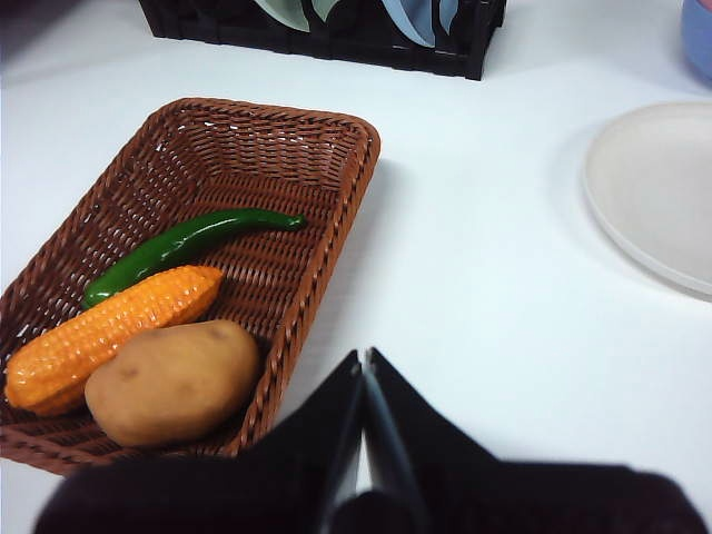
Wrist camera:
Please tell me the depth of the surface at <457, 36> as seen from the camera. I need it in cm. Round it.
53 cm.
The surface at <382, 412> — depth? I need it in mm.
97 mm.
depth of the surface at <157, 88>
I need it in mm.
556 mm.
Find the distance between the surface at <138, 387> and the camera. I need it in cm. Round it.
26 cm.
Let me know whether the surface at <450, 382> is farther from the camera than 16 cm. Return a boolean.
True
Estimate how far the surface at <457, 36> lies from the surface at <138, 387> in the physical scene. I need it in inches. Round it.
18 in.
